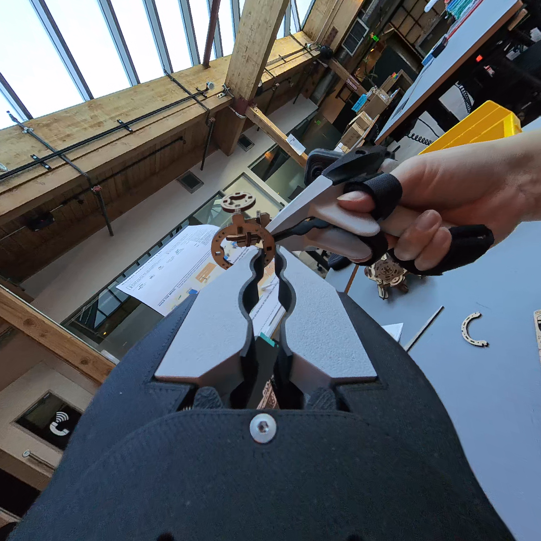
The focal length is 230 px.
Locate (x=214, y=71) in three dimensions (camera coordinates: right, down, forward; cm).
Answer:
(-111.0, -392.1, 448.3)

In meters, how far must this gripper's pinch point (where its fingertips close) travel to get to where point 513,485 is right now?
0.282

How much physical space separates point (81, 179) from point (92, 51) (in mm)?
1948

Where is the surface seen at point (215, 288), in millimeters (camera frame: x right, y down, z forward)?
(-24, 8, 99)

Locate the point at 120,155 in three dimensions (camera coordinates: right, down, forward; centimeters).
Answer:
(-202.8, -155.2, 306.1)

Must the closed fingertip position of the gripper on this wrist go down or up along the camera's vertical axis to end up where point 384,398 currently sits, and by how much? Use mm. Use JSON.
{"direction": "down", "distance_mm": 48}

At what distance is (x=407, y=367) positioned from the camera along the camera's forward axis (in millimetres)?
67

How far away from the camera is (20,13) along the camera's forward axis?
250.8 cm

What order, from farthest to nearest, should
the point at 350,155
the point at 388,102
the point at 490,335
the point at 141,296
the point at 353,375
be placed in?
the point at 388,102, the point at 141,296, the point at 490,335, the point at 350,155, the point at 353,375

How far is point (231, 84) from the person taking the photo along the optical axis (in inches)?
171.70

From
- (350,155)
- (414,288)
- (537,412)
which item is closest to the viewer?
(350,155)

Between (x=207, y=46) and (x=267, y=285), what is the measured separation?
5.517m

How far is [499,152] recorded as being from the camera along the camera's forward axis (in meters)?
0.153

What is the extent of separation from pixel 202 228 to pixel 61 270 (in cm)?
402.2

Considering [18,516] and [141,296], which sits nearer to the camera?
[141,296]

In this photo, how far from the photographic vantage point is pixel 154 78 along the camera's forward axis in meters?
3.793

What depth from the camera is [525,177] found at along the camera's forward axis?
0.152 meters

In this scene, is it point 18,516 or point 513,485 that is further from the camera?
point 18,516

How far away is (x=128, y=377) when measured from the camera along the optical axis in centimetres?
6.5

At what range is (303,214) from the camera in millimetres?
163

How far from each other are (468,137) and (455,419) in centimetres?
60.8

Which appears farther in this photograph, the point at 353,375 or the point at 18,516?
the point at 18,516

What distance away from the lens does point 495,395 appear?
23.6 centimetres

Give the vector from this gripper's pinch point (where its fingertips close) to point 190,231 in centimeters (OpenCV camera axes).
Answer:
(-24.8, -10.6, 54.9)

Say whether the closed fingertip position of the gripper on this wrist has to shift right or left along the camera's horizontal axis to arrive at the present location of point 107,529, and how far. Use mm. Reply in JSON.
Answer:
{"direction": "left", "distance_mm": 27}

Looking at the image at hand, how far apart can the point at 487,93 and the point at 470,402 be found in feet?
8.165

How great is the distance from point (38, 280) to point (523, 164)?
4694 millimetres
